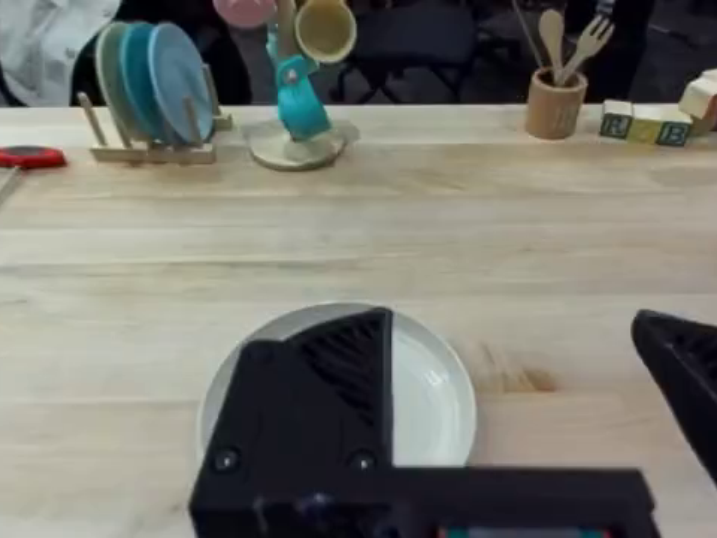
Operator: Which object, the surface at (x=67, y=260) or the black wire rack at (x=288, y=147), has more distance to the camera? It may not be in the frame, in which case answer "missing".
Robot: missing
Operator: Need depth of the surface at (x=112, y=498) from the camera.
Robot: 33.3 centimetres
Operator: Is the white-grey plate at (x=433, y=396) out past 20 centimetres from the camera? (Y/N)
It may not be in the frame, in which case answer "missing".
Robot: Y
